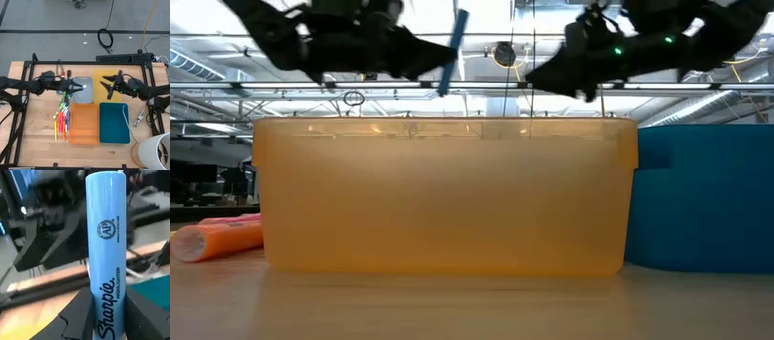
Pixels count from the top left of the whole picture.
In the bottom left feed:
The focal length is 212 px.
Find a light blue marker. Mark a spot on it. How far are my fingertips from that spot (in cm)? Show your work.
Where the fingertips would meet: pixel (105, 295), depth ≈ 11.0 cm
Light blue marker: pixel (108, 251), depth ≈ 8.9 cm
Ahead = object depth - fingertip depth = 8.9 - 11.0 = -2.1 cm
Right of the fingertips ≈ -0.1 cm
Down from the fingertips ≈ -2.2 cm
Straight-line distance = sqrt(ahead^2 + right^2 + down^2) = sqrt((-2.1)^2 + (-0.1)^2 + (-2.2)^2) = 3.0 cm
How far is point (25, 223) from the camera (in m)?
0.276
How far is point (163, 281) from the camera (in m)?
0.429
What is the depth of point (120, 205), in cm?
8.7
